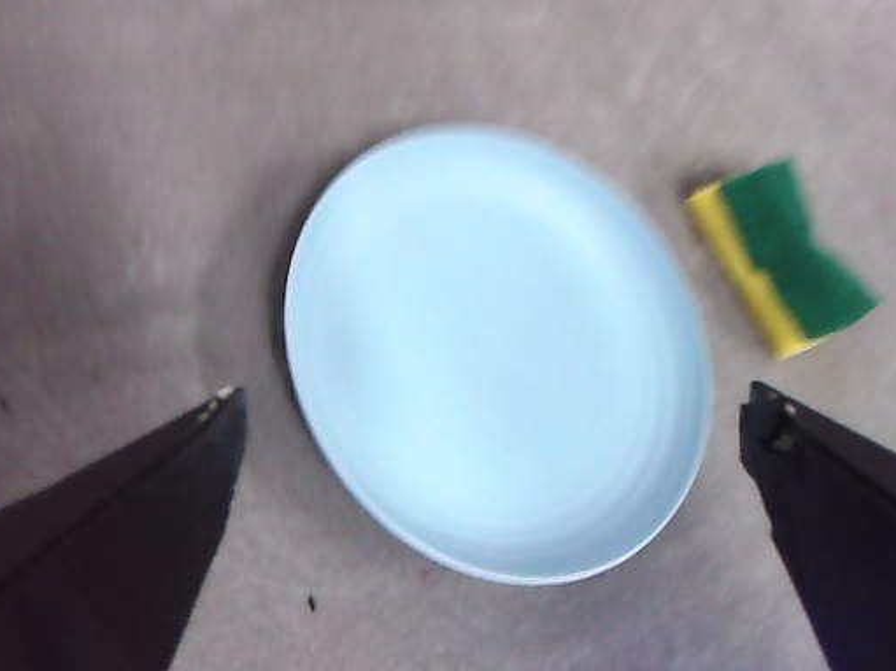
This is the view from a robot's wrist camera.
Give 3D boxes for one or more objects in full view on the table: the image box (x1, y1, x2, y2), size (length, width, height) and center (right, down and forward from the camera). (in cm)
- light blue plate: [284, 124, 712, 583], [19.9, 18.7, 2.5], [2.7, -0.1, 35.6] cm

